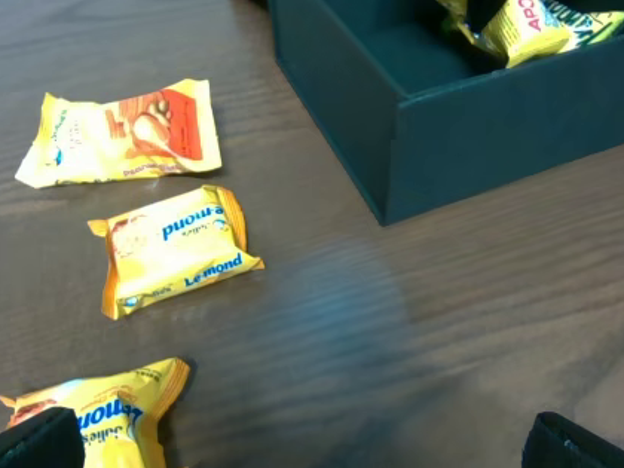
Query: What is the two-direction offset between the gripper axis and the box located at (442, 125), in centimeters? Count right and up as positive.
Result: (6.4, 3.4)
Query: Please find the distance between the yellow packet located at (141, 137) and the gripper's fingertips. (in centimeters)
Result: 23.3
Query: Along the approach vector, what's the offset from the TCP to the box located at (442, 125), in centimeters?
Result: 15.0
